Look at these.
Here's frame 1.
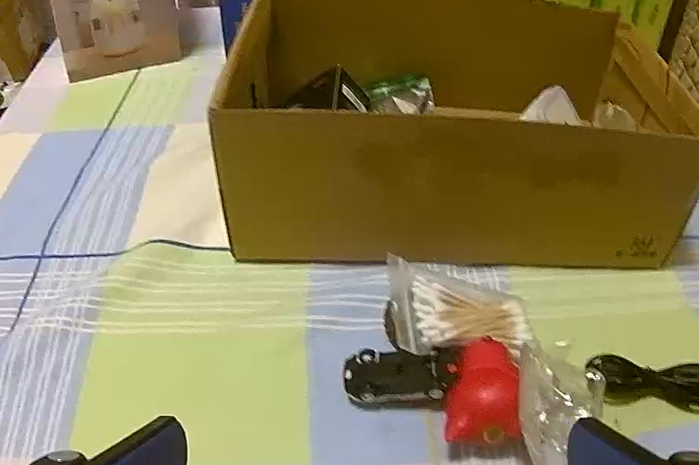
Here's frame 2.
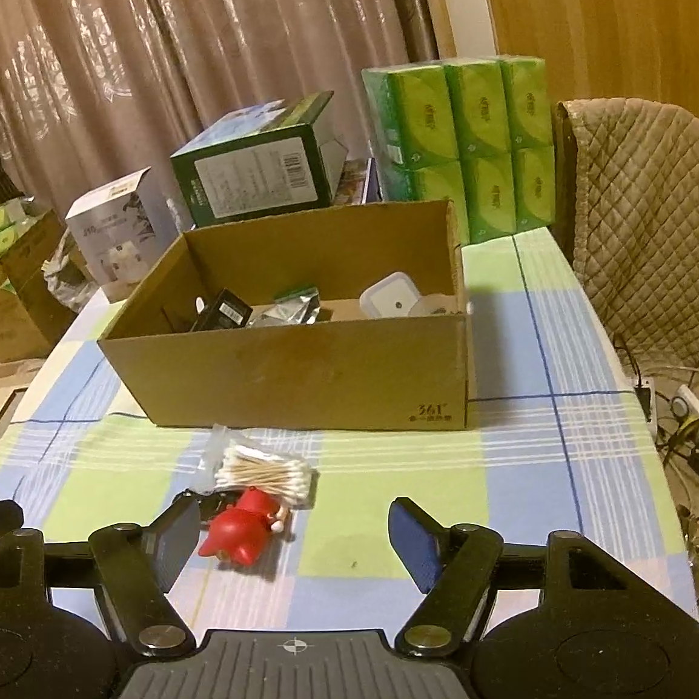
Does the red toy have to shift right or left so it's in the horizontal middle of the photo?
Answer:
Right
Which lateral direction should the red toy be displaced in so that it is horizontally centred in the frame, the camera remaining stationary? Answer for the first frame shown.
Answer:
Left
